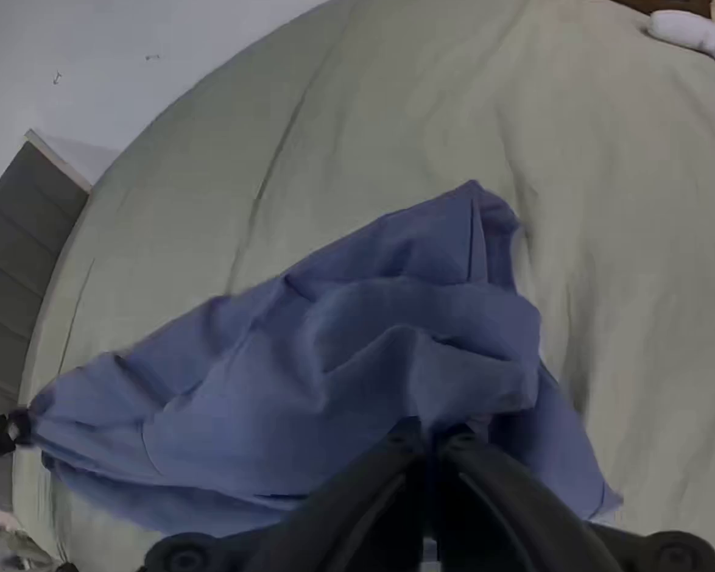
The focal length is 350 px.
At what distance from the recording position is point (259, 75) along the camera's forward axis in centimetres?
55.3

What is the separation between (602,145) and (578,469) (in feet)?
0.652

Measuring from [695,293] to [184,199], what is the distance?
510 millimetres

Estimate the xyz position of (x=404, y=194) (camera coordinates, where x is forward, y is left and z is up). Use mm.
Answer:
(232, -32, 63)

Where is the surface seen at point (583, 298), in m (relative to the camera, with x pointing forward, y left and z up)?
(0.147, -0.112, -0.007)

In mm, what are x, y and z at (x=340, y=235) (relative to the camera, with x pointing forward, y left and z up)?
(242, 13, 35)

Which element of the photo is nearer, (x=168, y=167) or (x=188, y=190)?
(x=188, y=190)

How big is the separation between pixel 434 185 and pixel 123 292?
40.4 centimetres

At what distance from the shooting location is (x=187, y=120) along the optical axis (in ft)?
2.140

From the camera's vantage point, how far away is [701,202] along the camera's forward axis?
0.128m

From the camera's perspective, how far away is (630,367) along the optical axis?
121 millimetres

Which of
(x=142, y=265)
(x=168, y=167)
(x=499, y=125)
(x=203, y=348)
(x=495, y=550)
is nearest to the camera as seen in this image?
(x=495, y=550)

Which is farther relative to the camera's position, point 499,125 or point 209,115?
point 209,115

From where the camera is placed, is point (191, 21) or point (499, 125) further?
point (191, 21)

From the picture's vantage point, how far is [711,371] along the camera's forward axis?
0.097 meters

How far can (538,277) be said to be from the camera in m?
0.164

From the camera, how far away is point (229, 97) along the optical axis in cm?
56.9

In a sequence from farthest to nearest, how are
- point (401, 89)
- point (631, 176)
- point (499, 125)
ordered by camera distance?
point (401, 89) → point (499, 125) → point (631, 176)

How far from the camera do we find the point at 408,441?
0.300 feet

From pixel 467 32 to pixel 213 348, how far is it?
41.5 centimetres

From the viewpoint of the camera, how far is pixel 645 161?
0.157m

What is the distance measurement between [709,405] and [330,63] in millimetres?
535

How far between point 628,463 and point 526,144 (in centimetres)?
20.5
